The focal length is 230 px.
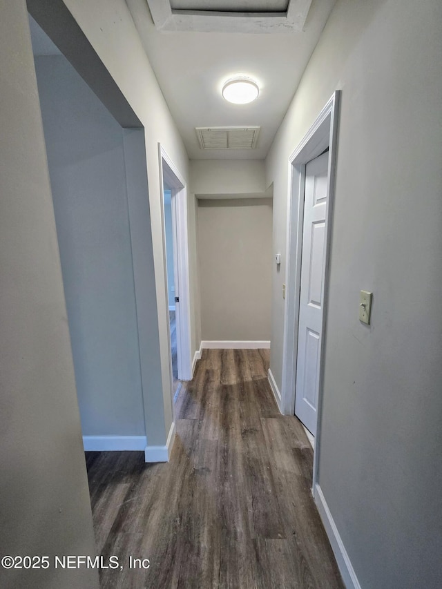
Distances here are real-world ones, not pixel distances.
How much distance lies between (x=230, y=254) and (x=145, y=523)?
2.82 m

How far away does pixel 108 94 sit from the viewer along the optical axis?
1.02 metres

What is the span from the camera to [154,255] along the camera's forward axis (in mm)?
1435

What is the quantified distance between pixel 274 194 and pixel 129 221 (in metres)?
1.56

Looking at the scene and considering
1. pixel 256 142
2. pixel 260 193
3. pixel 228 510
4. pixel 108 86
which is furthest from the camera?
pixel 260 193

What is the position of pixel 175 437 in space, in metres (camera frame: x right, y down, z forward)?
(-0.37, 1.15, 1.89)

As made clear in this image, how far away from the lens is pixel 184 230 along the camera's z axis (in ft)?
8.13

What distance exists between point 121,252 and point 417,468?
164cm

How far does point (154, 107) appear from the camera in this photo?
1.45m

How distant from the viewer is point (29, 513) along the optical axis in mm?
508

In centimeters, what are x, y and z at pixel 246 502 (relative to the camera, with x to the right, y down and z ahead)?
(15, 122, 137)

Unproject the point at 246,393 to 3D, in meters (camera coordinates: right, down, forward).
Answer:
(0.26, 1.04, 2.46)

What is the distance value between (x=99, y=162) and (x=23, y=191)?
43.3 inches

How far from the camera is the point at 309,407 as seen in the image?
188 centimetres

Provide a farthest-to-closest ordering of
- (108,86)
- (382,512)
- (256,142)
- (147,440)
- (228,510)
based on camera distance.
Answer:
1. (256,142)
2. (147,440)
3. (228,510)
4. (108,86)
5. (382,512)

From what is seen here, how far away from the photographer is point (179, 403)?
231cm

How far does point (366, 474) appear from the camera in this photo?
88cm

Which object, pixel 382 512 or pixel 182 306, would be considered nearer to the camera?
pixel 382 512

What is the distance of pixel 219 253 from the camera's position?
3.36 m

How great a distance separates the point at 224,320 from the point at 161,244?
2098 millimetres

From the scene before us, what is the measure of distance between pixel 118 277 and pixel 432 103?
1.58 metres

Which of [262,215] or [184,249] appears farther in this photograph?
[262,215]

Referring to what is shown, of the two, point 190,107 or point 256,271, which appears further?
point 256,271
